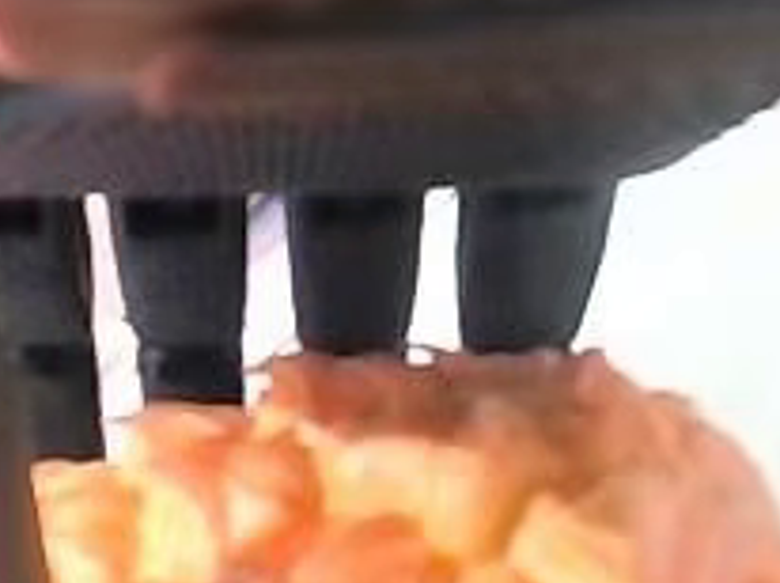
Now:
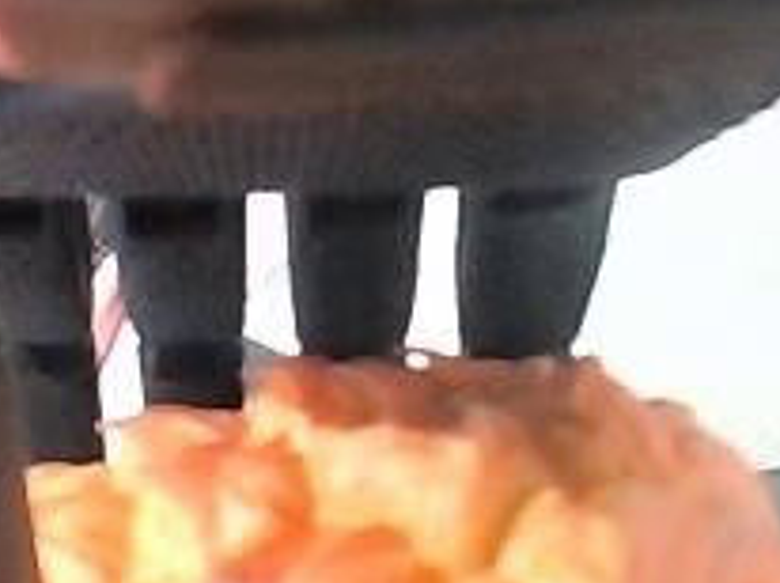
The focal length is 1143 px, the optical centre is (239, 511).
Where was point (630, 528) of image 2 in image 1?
moved
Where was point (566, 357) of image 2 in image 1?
on the gripper
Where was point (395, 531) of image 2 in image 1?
moved
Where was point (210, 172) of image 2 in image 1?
on the gripper
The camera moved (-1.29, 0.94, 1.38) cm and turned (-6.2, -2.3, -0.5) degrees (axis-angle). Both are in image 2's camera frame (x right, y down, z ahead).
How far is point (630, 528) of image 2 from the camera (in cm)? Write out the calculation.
Same point in image 1: it moved, so can't triangulate
Depth ≈ 9.9 cm
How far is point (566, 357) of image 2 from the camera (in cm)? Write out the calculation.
Same point in image 1: it moves with the camera, so can't triangulate
Depth ≈ 11.5 cm
